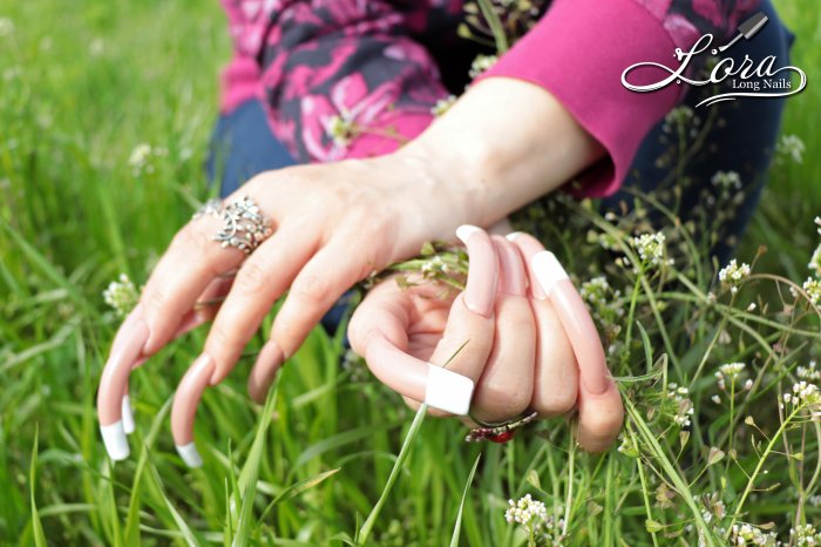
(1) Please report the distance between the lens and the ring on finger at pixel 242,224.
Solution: I'd say 45.7 cm.
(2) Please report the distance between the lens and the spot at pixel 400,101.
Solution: I'd say 55.6 cm.
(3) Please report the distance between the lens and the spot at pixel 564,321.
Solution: I'd say 40.1 cm.
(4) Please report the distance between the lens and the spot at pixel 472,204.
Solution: I'd say 47.7 cm.
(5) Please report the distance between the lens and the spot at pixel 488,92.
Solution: I'd say 48.6 cm.
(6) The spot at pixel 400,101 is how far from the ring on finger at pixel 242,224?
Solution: Roughly 12.5 cm in a straight line.
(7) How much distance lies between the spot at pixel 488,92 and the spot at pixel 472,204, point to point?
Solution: About 4.2 cm.
